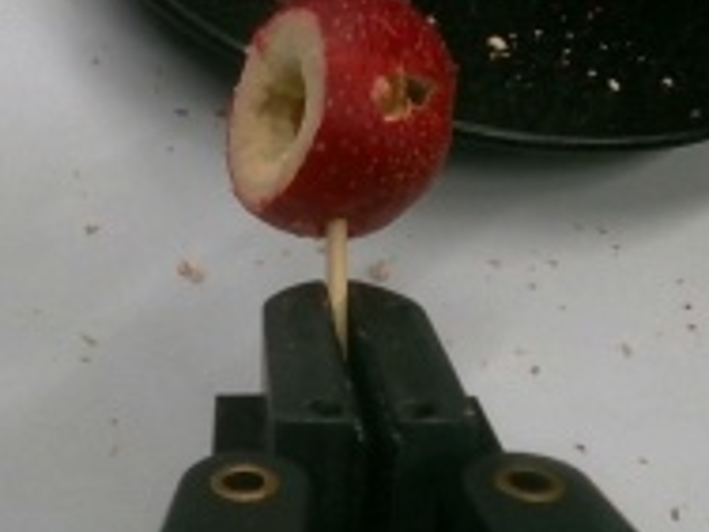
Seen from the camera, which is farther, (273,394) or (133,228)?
(133,228)

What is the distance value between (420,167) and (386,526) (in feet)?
0.120

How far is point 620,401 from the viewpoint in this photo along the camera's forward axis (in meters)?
0.163

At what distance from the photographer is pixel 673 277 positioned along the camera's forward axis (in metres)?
0.187

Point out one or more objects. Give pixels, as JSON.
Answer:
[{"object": "thin wooden skewer", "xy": [337, 254]}]

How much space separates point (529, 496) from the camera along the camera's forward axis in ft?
0.231

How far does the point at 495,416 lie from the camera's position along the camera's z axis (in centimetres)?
15.4

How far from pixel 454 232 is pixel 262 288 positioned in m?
0.046

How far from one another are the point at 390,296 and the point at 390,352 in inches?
0.65

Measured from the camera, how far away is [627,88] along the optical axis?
0.651 ft

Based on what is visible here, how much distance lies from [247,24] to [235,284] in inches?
2.33

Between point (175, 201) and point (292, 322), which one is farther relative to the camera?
point (175, 201)

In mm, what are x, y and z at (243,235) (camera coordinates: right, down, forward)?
(-23, -6, 167)

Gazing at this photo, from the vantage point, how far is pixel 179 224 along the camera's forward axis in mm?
164

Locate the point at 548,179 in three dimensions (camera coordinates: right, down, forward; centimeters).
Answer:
(4.4, -2.0, 19.8)

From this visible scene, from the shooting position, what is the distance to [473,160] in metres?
0.196

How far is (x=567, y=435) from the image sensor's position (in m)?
0.155

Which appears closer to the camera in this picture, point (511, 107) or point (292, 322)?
point (292, 322)
